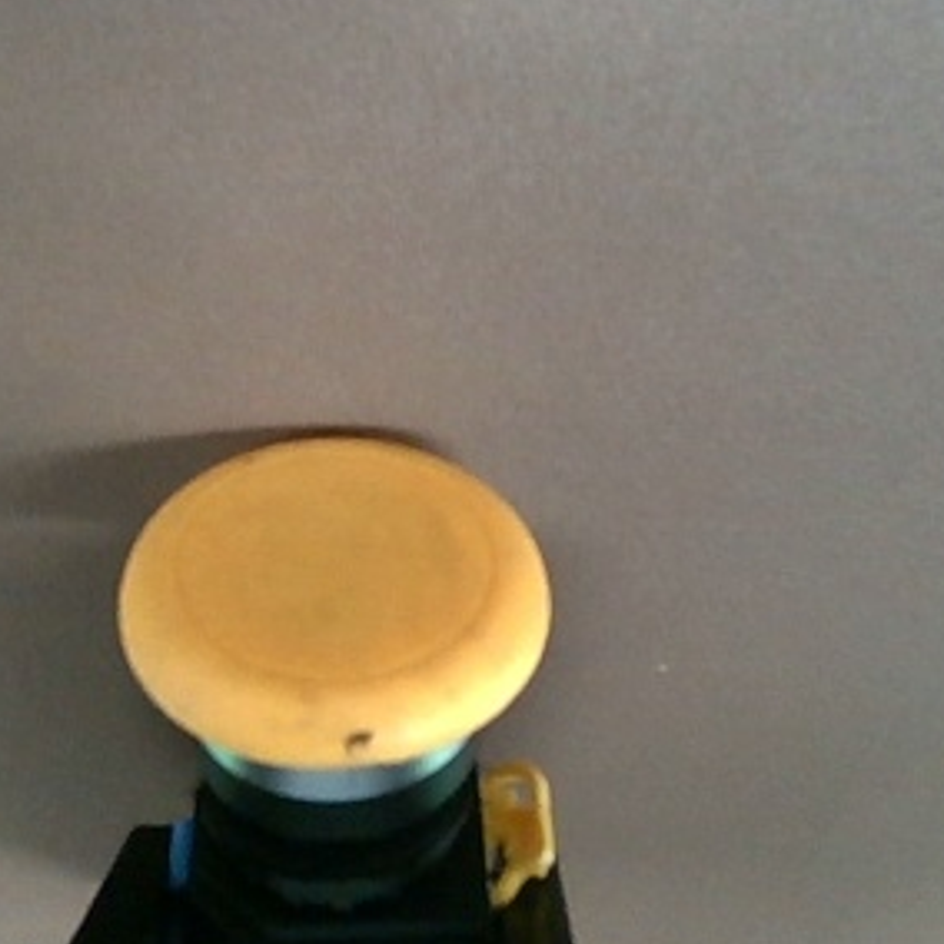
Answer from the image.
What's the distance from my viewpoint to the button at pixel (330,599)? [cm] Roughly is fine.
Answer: Looks like 11 centimeters.
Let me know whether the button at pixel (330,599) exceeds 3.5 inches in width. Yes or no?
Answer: no
